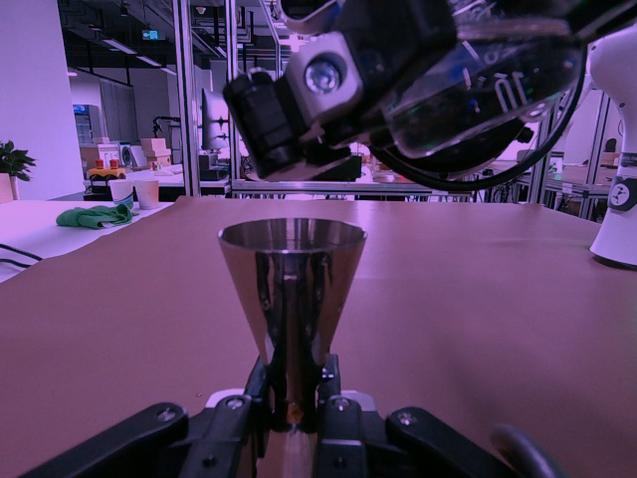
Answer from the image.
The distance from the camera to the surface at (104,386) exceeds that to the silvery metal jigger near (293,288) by 21.8 cm.
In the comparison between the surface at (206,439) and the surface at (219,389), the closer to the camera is the surface at (206,439).
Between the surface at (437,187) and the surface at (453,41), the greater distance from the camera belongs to the surface at (437,187).
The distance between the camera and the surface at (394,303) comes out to 49.7 cm.
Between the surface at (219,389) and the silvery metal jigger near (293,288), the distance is 25.5 cm.
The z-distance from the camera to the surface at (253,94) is 14.7 cm.
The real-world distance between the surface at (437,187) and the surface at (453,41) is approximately 10.2 cm.
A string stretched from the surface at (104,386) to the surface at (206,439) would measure 28.0 cm.
